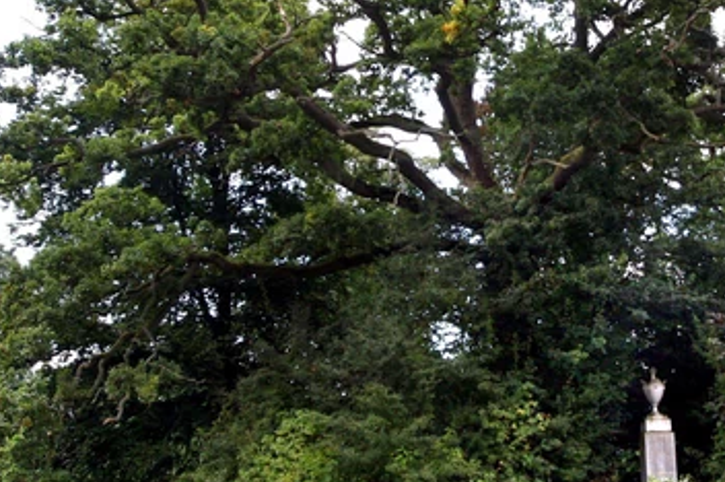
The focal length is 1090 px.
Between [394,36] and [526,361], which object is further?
[394,36]

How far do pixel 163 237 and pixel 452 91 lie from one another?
243 inches

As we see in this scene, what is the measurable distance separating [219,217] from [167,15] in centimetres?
424

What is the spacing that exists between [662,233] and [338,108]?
6.47 meters

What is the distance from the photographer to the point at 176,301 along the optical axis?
846 inches

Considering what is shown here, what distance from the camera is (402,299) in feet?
59.1

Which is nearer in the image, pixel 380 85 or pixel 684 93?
pixel 684 93

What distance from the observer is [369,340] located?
55.5ft

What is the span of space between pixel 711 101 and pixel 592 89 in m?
3.41

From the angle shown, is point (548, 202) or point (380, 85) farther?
point (380, 85)

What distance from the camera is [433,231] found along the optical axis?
1911cm

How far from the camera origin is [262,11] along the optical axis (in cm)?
1989

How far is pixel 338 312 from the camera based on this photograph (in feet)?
68.4

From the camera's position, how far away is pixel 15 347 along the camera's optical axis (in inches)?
803

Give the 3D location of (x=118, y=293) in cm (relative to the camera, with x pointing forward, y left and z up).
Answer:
(1994, 424, -90)

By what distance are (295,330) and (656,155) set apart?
23.7 ft

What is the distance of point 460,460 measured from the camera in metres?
15.9

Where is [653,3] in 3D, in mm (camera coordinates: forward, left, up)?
(16254, -4495, 3687)

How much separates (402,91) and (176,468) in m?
8.50

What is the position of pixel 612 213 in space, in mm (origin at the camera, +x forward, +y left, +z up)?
(18167, -4265, 473)

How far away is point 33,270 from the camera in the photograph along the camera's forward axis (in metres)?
19.2
